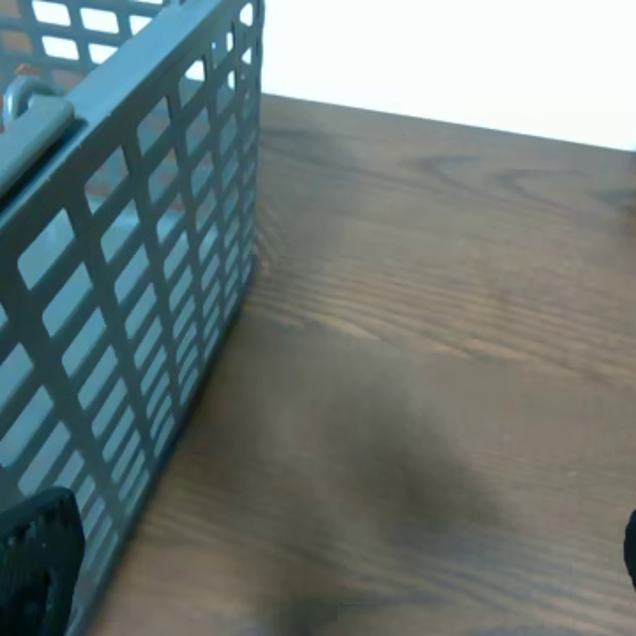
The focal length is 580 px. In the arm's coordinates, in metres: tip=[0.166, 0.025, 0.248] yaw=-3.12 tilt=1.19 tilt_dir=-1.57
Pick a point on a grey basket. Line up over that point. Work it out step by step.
Grey basket: at (2, 329)
Where the gripper would land: below the picture
Offset right in the picture ≈ -0.093 m
Offset up in the picture ≈ 0.062 m
Picture right, in the arm's axes = (cos(yaw), sin(yaw)) = (cos(-3.12), sin(-3.12)) = (-1.000, -0.022)
Picture up, in the arm's axes = (-sin(yaw), cos(yaw)) = (0.022, -1.000)
Move = offset right · picture right + offset up · picture up = -0.093 · (-1.000, -0.022) + 0.062 · (0.022, -1.000) = (0.094, -0.060) m
Goal = tip + move = (0.166, 0.025) + (0.094, -0.060) = (0.260, -0.035) m
Length of the move = √(0.094² + (-0.060)²) = 0.112 m
Lined up to begin with (within 0.02 m)? 0.112 ≥ 0.02, so no
